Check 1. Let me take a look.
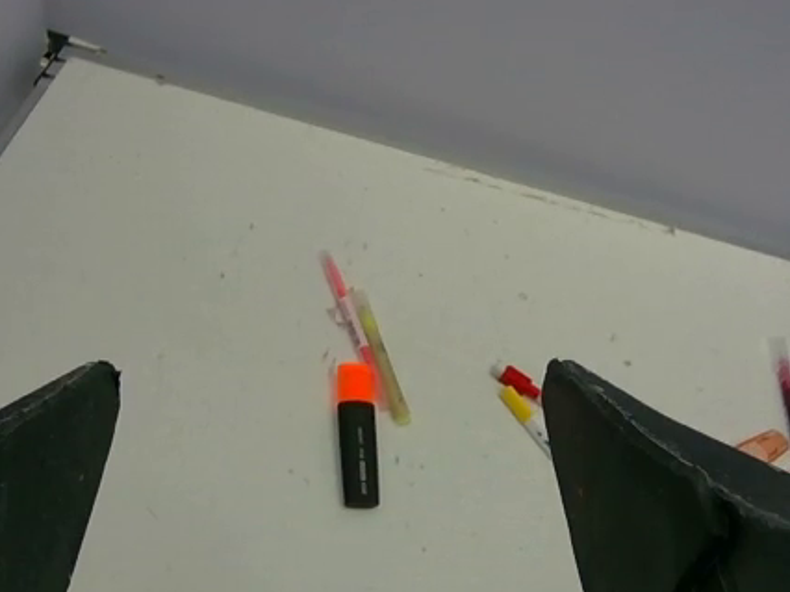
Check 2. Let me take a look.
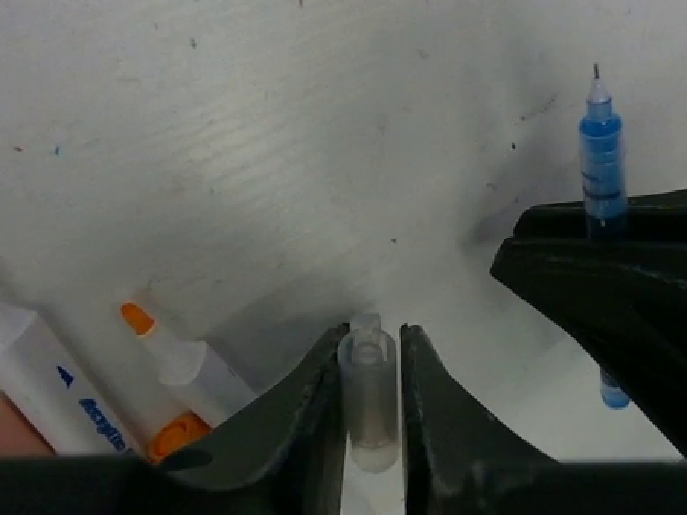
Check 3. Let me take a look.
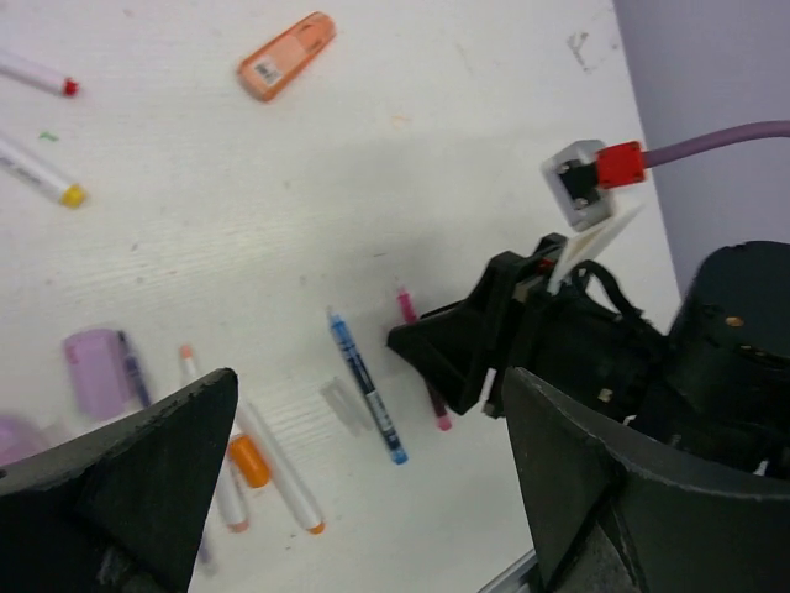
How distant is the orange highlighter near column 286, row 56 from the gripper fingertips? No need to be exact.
roughly 26 cm
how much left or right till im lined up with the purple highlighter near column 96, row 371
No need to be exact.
14 cm to the left
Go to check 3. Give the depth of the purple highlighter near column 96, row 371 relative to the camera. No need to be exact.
roughly 24 cm
